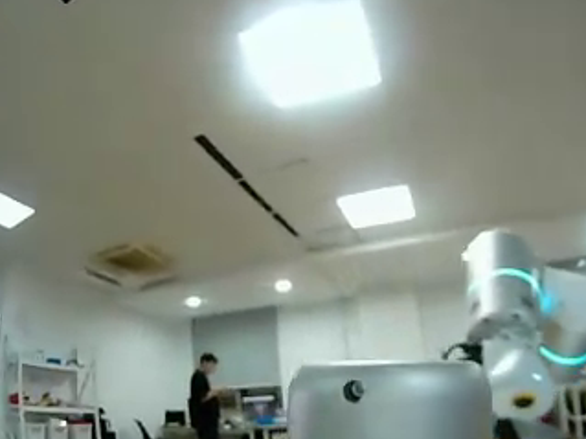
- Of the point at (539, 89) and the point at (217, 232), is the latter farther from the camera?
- yes
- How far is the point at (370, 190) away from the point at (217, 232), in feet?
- 4.9 feet
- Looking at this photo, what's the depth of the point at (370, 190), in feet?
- 10.3 feet
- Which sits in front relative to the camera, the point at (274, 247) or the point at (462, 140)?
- the point at (462, 140)
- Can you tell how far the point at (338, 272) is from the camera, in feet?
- 15.2 feet
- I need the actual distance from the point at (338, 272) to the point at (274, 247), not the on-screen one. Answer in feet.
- 3.3 feet
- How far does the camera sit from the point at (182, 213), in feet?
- 11.0 feet
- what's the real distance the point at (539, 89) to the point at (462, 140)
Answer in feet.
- 2.2 feet
